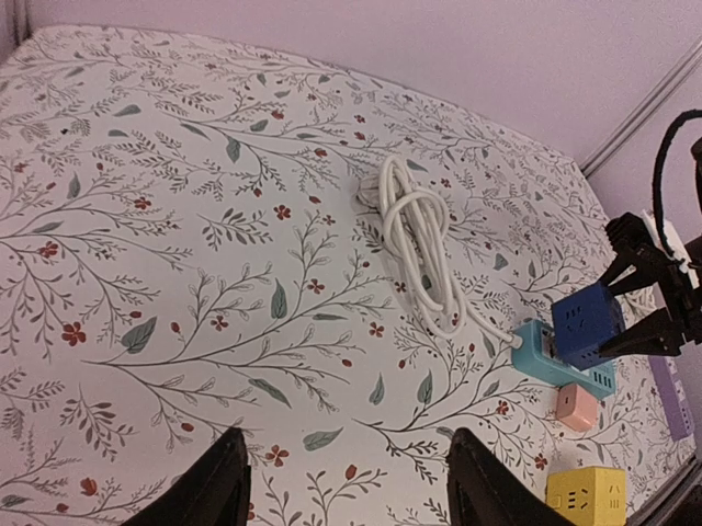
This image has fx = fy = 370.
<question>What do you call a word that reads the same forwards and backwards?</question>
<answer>A word that reads the same in both directions is called a palindrome.</answer>
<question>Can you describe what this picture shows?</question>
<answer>A black robot gripper holds a dark blue cube at a teal power strip with a looped white cord, on a table covered in a leaf and flower pattern.</answer>
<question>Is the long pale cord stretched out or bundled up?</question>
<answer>Mostly bundled up</answer>
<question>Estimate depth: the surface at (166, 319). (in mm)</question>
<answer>approximately 245 mm</answer>
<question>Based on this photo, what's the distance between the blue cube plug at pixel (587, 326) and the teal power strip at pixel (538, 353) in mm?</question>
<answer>approximately 60 mm</answer>
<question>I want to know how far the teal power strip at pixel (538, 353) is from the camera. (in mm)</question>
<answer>approximately 327 mm</answer>
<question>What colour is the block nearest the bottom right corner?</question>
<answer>The block is yellow.</answer>
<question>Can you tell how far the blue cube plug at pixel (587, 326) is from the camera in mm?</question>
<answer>approximately 286 mm</answer>
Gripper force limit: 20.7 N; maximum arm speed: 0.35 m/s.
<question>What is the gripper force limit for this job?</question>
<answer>20.7 N</answer>
